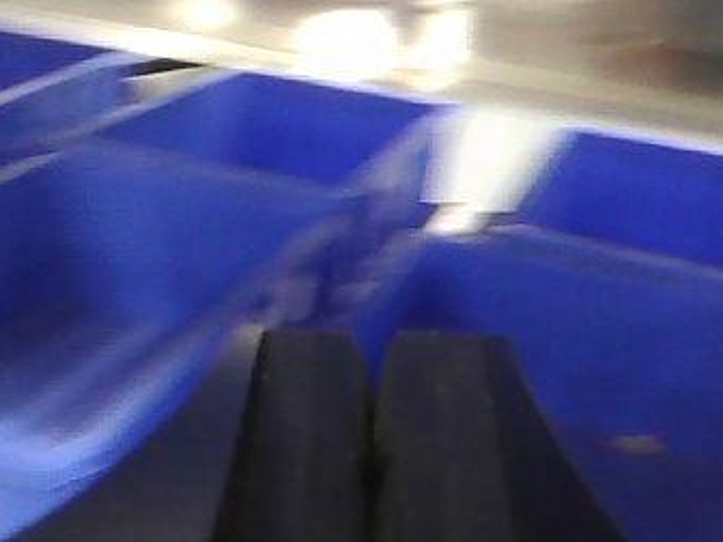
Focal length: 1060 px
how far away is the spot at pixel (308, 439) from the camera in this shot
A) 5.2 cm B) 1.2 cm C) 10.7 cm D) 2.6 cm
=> C
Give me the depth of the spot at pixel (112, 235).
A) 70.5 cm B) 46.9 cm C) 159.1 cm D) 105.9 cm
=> D
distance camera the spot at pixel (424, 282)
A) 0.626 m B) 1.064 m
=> B
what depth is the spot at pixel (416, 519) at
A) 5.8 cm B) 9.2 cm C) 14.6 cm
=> B
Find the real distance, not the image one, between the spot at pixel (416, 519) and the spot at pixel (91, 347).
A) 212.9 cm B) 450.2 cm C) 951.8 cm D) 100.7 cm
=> D
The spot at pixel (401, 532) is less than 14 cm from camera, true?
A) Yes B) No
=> A
